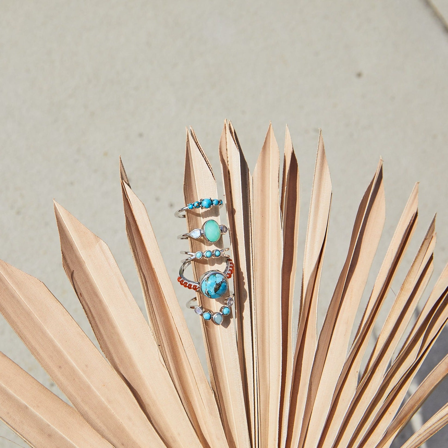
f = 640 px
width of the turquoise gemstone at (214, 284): 1.1 cm
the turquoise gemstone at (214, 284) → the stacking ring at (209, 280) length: 0.3 cm
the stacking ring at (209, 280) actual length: 2.1 cm
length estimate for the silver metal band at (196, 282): 2.1 cm
